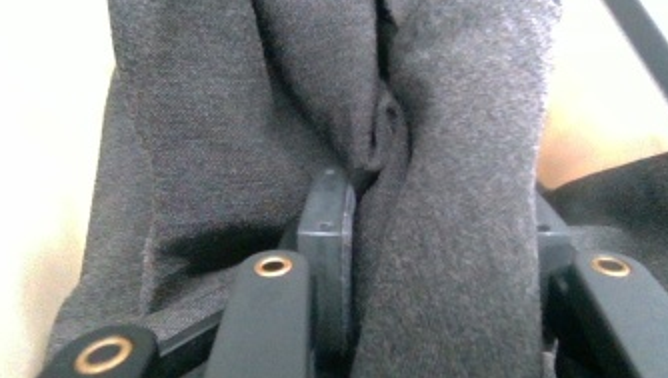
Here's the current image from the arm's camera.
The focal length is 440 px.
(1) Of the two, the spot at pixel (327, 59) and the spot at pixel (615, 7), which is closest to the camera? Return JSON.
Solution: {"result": "spot at pixel (327, 59)"}
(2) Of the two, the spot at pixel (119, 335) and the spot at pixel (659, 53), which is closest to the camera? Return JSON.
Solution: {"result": "spot at pixel (119, 335)"}
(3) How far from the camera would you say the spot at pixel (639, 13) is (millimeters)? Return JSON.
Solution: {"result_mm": 117}
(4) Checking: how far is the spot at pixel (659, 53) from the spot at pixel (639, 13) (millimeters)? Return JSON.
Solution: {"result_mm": 14}
